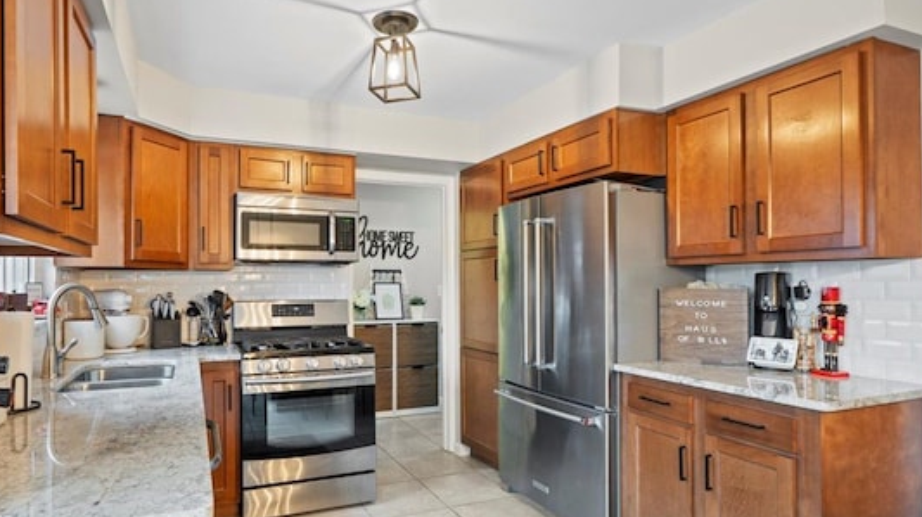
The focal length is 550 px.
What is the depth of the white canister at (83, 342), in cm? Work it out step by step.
Edges: (61, 339), (105, 339)
Actual size ~ 22.5 cm
Size in pixels = 105 - 61 = 44 px
Depth = focal length * actual size / size in pixels = 550 * 22.5 / 44 = 281.2 cm
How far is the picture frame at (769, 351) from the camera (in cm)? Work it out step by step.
Edges: (747, 349), (797, 355)
Actual size ~ 22.0 cm
Size in pixels = sqrt((797 - 747)**2 + (355 - 349)**2) = 50 px
Depth = focal length * actual size / size in pixels = 550 * 22.0 / 50 = 242.0 cm
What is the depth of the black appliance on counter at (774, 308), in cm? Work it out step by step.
Edges: (771, 270), (771, 337)
Actual size ~ 29.3 cm
Size in pixels = 337 - 270 = 67 px
Depth = focal length * actual size / size in pixels = 550 * 29.3 / 67 = 240.5 cm
